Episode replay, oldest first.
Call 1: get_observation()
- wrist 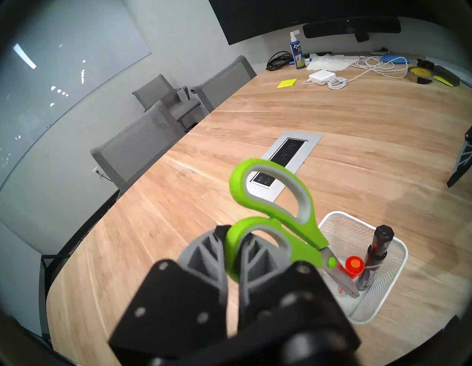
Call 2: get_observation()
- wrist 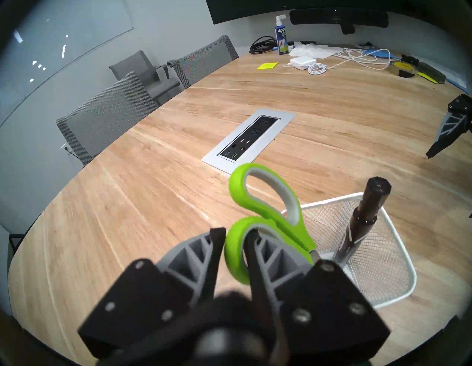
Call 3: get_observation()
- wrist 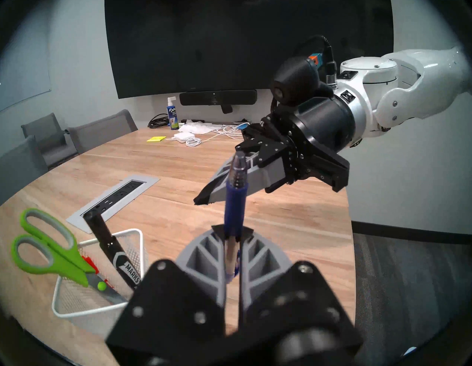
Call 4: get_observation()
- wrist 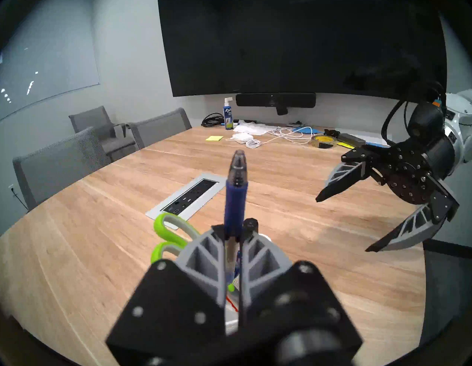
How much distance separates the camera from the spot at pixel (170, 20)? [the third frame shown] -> ~33.1 inches
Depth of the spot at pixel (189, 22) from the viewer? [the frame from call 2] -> ~51.1 inches
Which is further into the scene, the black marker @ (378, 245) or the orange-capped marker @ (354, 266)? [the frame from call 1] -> The orange-capped marker
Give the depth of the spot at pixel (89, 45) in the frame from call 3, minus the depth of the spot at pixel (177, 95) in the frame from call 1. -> -41.0 inches
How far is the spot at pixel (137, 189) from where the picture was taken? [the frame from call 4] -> ~22.5 inches
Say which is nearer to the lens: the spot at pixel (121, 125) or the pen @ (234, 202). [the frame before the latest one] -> The pen @ (234, 202)
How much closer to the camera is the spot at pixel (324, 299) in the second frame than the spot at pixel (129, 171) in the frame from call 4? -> 25.2 inches
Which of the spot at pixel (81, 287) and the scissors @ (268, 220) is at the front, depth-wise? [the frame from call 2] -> The scissors @ (268, 220)
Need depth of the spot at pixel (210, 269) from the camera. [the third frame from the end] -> ~3.1 inches
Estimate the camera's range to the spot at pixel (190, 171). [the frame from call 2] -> ~16.6 inches
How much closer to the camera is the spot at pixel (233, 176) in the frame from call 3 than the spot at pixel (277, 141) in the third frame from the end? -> 12.8 inches
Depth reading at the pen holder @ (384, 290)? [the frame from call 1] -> ~5.7 inches
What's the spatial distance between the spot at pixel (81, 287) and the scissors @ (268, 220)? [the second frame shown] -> ~16.0 inches
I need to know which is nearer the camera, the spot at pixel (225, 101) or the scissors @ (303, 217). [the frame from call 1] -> The scissors @ (303, 217)
